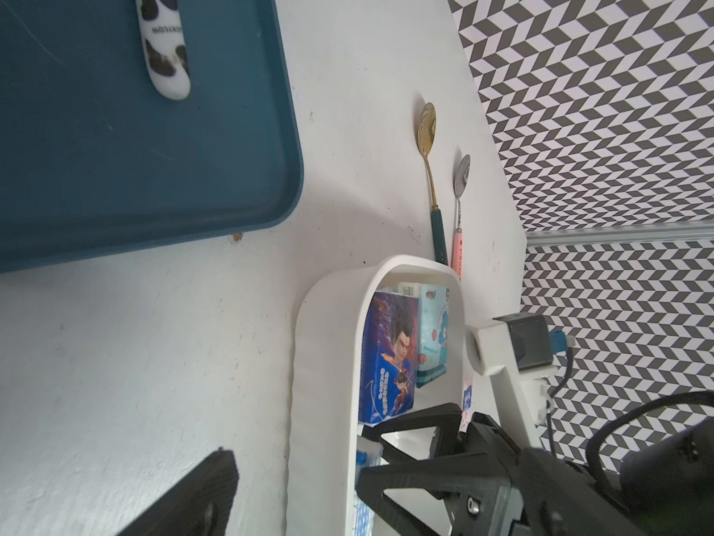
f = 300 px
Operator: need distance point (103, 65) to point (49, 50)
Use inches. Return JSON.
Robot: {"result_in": 0.6}
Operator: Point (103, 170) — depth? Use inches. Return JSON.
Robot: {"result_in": 4.9}
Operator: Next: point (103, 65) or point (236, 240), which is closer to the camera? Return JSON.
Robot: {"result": "point (103, 65)"}
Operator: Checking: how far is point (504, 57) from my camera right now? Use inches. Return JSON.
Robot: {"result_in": 18.0}
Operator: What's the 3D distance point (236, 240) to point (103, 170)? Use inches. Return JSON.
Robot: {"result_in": 2.5}
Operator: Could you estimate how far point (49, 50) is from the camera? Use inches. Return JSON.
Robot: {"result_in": 4.5}
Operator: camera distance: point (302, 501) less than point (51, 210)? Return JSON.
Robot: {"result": false}
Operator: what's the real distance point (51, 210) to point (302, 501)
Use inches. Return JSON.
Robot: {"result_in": 7.4}
